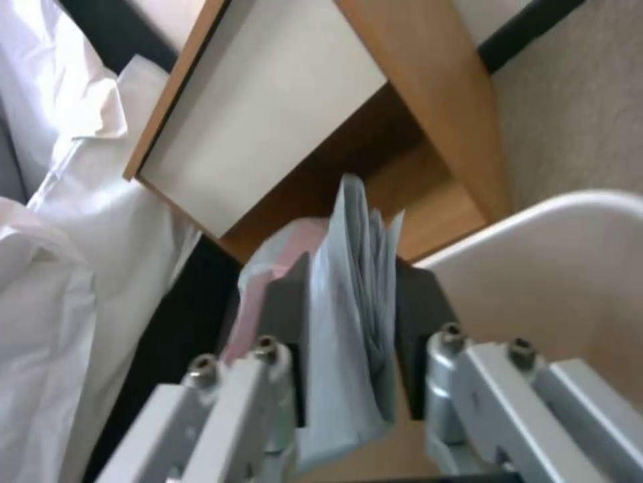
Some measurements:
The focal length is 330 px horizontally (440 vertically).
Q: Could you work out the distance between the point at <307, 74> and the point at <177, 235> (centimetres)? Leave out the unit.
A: 37
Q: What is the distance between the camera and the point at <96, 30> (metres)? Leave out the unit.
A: 0.66
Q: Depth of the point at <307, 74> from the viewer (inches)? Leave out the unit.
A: 14
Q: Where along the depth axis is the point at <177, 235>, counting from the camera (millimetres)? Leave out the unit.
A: 586
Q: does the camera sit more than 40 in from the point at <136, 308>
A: Nope
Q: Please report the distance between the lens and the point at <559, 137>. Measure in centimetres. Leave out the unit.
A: 49
